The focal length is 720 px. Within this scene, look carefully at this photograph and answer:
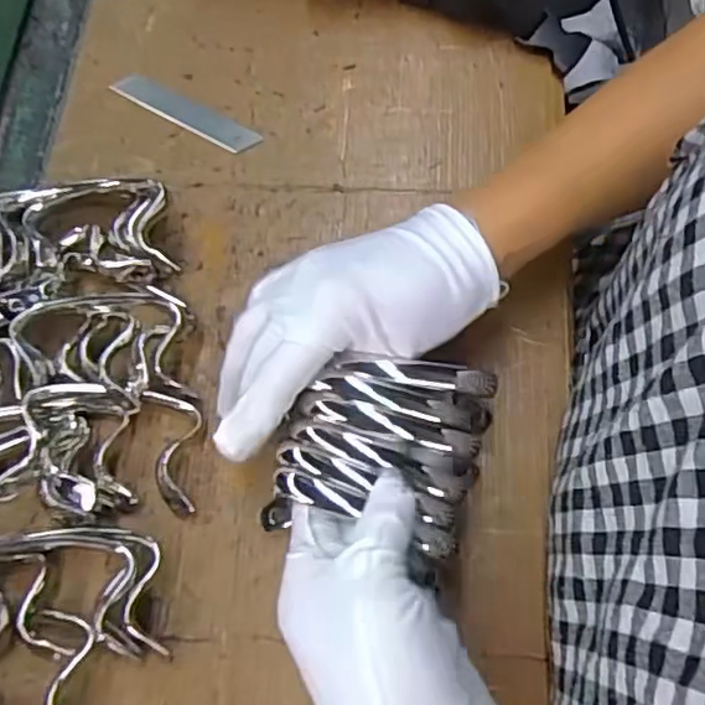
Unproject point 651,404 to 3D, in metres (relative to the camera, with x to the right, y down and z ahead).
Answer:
(0.095, 0.016, 0.227)

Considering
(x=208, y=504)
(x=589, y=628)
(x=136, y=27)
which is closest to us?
(x=589, y=628)

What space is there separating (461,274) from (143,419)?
0.188 metres

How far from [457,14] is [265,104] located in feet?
0.455

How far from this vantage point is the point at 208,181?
17.04 inches

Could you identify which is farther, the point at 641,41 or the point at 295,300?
the point at 641,41

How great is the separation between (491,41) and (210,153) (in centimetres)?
19.4

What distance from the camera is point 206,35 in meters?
0.466

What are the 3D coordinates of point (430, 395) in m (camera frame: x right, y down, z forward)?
(0.036, 0.019, 0.329)

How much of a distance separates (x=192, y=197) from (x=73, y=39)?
154 mm

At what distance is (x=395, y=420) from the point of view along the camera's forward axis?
326 millimetres

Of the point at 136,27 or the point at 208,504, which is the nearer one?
the point at 208,504

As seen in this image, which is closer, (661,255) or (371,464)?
(661,255)

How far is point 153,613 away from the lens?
361 millimetres

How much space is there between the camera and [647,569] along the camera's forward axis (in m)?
0.226

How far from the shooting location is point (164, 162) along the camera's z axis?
0.440m

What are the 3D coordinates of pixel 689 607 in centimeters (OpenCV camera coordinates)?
(9.2, 6.9, 19.9)

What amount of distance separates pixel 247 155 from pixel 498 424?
218 mm

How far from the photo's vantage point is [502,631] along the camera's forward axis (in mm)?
347

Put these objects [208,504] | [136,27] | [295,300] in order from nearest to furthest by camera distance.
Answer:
1. [295,300]
2. [208,504]
3. [136,27]

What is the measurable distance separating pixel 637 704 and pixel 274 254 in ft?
0.944

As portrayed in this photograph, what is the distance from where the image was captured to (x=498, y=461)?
0.371 metres

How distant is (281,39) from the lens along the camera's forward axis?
0.461 meters
